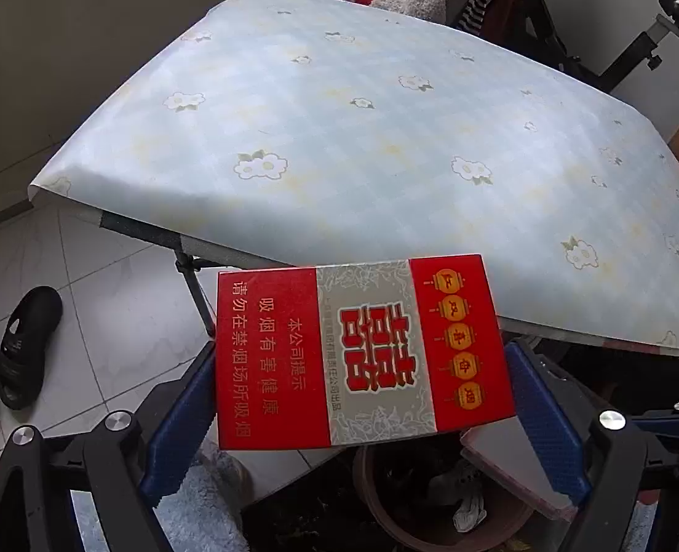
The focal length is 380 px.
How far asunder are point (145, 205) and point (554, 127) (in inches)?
19.60

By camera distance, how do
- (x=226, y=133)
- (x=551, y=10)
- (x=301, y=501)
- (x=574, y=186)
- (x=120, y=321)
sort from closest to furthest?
(x=226, y=133), (x=574, y=186), (x=301, y=501), (x=120, y=321), (x=551, y=10)

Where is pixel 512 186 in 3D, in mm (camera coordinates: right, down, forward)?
(172, -87, 341)

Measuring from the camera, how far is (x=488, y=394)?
10.1 centimetres

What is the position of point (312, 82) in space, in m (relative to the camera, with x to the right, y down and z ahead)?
(-0.033, -0.216, 0.385)

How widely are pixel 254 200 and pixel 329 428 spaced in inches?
8.74

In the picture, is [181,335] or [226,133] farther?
[181,335]

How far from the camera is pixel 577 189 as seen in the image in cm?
35.9

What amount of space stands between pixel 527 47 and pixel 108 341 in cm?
143.7

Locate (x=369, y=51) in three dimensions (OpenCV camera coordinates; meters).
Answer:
(0.038, -0.305, 0.450)

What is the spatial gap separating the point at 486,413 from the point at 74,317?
861 mm

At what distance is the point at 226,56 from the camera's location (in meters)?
0.395

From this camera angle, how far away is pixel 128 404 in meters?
0.624

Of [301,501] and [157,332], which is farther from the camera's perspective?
[157,332]

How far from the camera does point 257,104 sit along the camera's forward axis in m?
0.350

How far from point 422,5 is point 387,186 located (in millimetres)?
602

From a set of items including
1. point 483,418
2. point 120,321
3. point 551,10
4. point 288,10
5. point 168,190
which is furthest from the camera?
point 551,10

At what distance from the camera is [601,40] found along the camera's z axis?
0.925 metres

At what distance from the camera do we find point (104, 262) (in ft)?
2.512

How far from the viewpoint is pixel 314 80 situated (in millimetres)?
389

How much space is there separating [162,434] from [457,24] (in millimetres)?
935

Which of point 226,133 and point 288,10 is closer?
point 226,133

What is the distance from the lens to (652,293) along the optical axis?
29.4 cm
